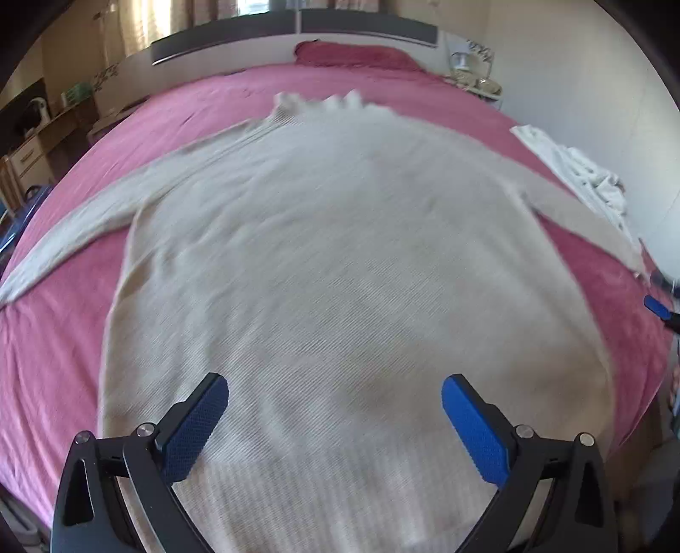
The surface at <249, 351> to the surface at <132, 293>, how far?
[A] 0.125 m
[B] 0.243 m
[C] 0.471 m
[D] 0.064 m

[A]

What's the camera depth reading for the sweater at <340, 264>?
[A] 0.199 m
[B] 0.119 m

[A]

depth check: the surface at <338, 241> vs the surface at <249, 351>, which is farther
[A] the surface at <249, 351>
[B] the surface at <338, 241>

[B]

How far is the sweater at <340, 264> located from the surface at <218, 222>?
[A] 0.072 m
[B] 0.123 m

[B]

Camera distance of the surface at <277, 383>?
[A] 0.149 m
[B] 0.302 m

[A]

